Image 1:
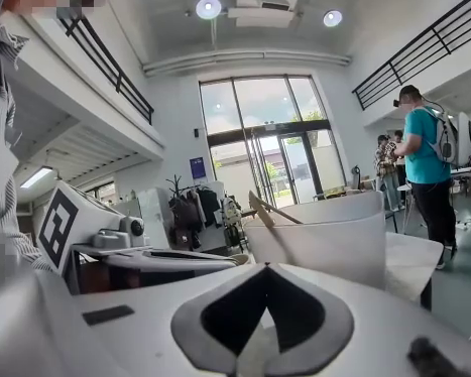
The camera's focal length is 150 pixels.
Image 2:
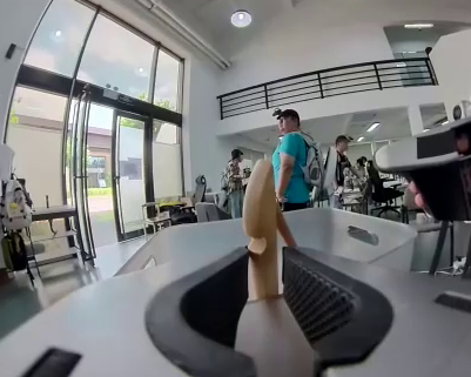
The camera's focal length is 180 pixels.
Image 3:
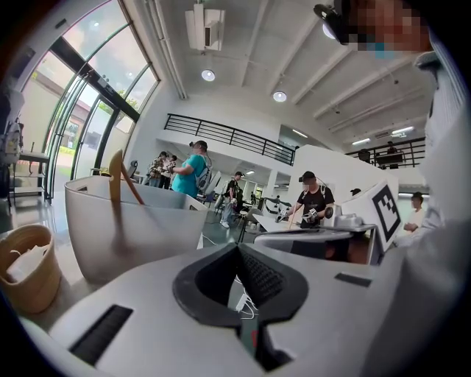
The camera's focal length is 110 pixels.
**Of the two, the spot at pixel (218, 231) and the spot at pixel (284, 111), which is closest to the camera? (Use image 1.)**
The spot at pixel (218, 231)

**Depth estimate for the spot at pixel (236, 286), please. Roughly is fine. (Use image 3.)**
105 cm

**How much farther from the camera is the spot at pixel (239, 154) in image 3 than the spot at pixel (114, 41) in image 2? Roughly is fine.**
205 cm

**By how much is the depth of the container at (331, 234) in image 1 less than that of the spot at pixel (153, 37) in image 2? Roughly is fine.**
312 cm

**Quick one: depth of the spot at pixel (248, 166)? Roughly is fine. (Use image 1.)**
385 cm

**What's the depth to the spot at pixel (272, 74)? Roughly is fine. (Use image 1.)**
409 cm

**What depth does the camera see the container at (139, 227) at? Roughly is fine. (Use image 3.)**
19 cm

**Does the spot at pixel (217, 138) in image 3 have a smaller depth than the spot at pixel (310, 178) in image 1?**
No

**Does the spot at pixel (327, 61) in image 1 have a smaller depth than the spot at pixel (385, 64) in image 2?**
No

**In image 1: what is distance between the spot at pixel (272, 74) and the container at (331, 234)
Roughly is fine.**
543 cm

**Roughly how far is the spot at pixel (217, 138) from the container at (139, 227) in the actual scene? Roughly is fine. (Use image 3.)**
507 cm

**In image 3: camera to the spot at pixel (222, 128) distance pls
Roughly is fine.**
470 cm

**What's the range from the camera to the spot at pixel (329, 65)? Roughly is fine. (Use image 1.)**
378 cm

